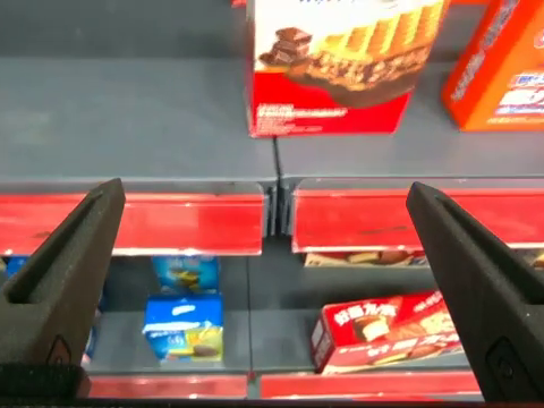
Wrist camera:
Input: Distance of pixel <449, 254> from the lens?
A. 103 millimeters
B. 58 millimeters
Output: A.
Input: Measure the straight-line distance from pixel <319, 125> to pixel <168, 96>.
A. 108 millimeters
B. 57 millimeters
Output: A.
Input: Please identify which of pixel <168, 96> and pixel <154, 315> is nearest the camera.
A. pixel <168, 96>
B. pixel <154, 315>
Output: A.
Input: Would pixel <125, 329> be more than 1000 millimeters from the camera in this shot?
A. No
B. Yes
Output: A.
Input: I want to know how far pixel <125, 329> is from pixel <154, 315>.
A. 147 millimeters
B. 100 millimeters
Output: A.
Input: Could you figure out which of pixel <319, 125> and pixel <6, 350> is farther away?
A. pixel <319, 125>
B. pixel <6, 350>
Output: A.
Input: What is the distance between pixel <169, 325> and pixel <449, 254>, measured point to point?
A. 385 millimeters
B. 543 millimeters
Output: A.
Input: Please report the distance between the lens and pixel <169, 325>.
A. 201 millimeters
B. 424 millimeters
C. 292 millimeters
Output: B.
